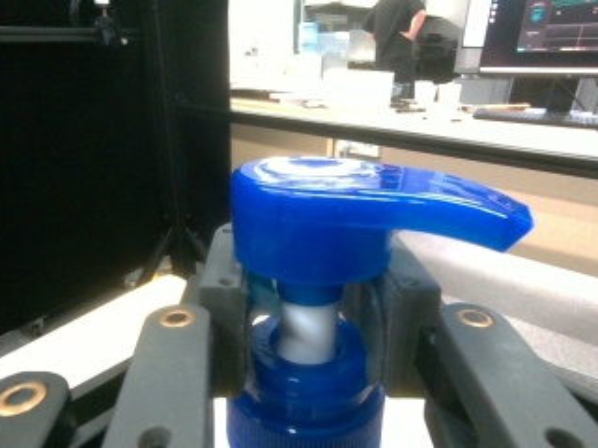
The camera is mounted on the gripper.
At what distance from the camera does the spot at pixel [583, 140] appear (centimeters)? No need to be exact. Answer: 112 centimeters
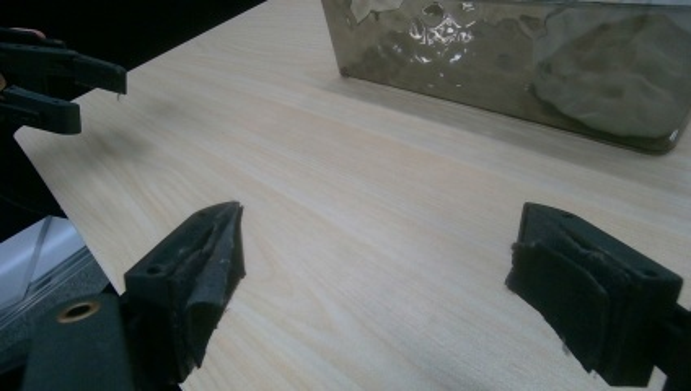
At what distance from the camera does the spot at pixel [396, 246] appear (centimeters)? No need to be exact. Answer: 19 centimeters
